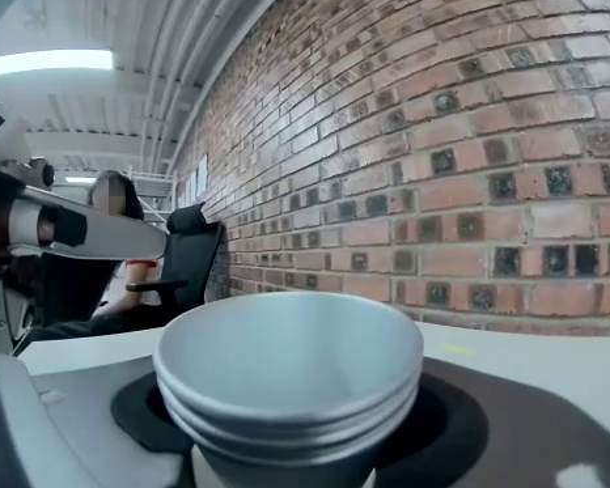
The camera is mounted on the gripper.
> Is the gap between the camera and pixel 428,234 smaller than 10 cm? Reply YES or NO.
NO
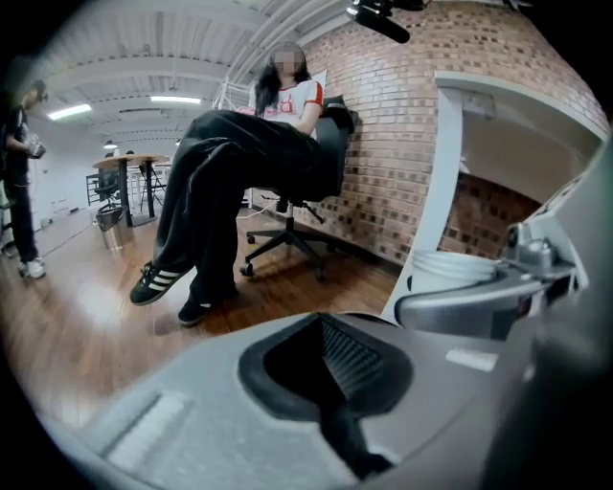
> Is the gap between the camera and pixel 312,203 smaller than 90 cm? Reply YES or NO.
NO
